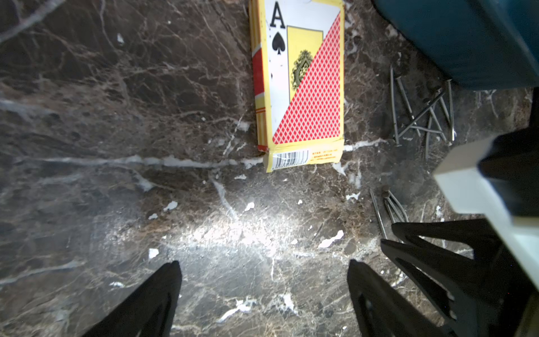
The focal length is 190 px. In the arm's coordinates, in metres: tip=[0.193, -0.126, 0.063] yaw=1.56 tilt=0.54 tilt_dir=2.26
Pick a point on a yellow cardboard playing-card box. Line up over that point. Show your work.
Yellow cardboard playing-card box: pixel (296, 28)
Going straight down, the gripper lands at: (236, 226)
Error right in the picture ~ 0.036 m
Error up in the picture ~ 0.125 m
Picture right, in the arm's axes = (cos(yaw), sin(yaw)) = (cos(1.56), sin(1.56)) = (0.011, 1.000)
Picture up, in the arm's axes = (-sin(yaw), cos(yaw)) = (-1.000, 0.011)
Move = error right * picture right + error up * picture up = 0.036 * (0.011, 1.000) + 0.125 * (-1.000, 0.011) = (-0.125, 0.037) m
Goal = tip + move = (0.193, -0.126) + (-0.125, 0.037) = (0.068, -0.089) m
Distance to move = sqrt((-0.125)**2 + 0.037**2) = 0.130 m
Already lined up (within 0.02 m)? 0.130 >= 0.02, so no
